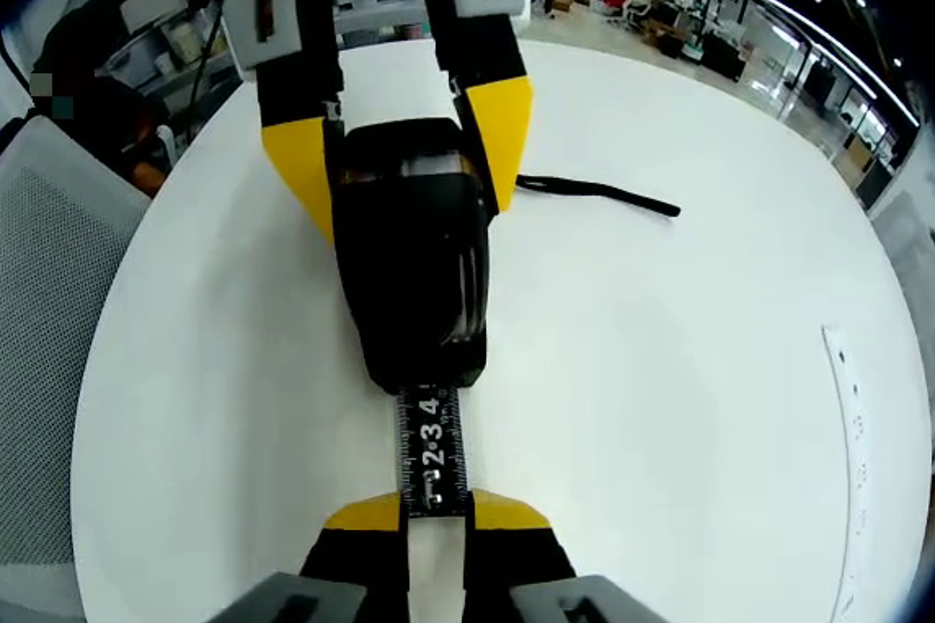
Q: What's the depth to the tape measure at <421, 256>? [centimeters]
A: 8.9 centimeters
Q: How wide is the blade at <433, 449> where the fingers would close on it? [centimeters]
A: 2.3 centimeters
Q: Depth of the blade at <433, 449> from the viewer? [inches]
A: 4.8 inches
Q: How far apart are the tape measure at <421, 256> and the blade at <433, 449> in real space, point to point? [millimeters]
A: 71 millimeters
